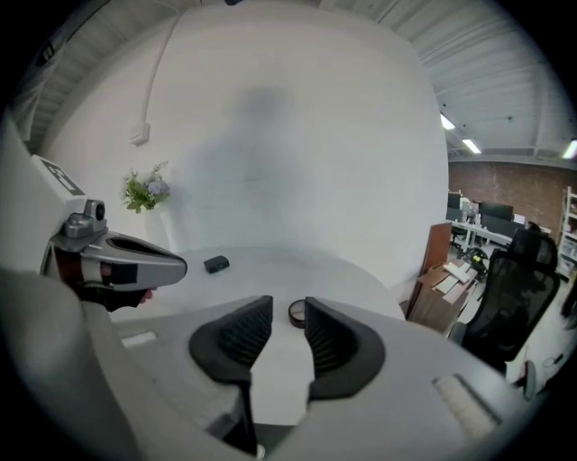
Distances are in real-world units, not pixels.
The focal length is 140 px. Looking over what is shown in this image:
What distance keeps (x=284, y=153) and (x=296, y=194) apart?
6.63 inches

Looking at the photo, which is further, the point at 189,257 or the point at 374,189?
the point at 374,189

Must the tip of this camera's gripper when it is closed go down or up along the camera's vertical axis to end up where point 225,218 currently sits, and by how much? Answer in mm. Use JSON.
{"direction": "up", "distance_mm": 100}

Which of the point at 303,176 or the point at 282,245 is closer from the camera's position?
the point at 303,176

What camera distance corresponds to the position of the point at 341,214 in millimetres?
589

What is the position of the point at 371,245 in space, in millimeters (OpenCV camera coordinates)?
(428, 82, 659)

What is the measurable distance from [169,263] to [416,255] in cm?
121.4

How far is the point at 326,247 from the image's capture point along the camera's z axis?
0.61 meters

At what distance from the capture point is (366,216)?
0.61 meters

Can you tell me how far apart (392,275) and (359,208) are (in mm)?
552

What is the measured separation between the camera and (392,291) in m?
0.79

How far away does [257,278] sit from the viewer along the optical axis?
335 millimetres

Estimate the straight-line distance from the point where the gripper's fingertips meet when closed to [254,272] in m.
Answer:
0.28

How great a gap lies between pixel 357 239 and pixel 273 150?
55.3 centimetres

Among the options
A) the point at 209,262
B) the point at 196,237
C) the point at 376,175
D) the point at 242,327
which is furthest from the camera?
the point at 376,175

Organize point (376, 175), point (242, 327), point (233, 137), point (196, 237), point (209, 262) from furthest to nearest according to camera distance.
point (376, 175), point (196, 237), point (233, 137), point (209, 262), point (242, 327)

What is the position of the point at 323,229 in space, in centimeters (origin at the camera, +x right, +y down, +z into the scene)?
(14.1, -0.4, 59.1)

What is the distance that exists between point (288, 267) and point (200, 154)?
1.778 ft

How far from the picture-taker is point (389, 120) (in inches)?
19.88

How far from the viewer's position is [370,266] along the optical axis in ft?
2.27

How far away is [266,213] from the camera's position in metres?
0.54

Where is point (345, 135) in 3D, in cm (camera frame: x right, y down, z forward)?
(23.9, -41.7, 50.3)

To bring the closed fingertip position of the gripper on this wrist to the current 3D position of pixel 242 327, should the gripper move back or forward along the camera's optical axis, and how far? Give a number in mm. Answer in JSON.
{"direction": "back", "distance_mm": 39}

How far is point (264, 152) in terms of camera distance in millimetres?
478

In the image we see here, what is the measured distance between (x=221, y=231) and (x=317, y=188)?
1.439 ft

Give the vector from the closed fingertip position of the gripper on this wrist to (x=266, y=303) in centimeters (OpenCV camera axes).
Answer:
(-1.3, 0.5, -0.9)

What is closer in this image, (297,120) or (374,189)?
(297,120)
